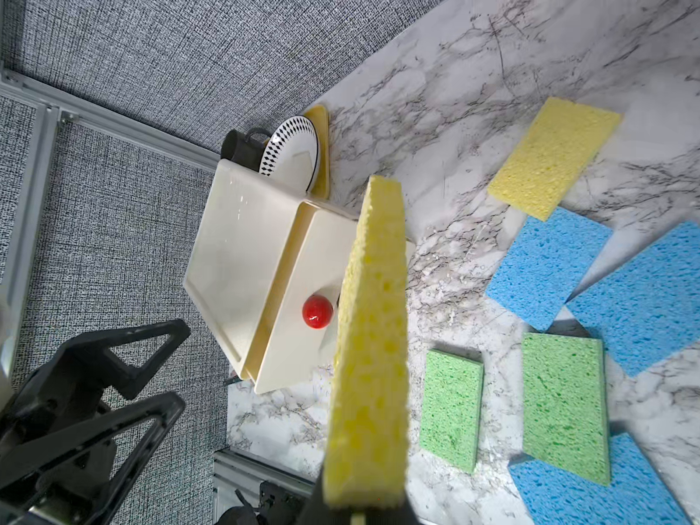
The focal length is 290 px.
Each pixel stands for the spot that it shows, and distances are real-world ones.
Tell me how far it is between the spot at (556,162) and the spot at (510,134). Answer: about 7.9 centimetres
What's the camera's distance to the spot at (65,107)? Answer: about 64.1 centimetres
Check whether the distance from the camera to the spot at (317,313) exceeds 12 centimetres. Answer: yes
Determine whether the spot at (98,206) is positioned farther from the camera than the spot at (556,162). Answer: yes
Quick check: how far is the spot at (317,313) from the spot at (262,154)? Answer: about 52.3 centimetres
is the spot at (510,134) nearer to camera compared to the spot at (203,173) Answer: yes
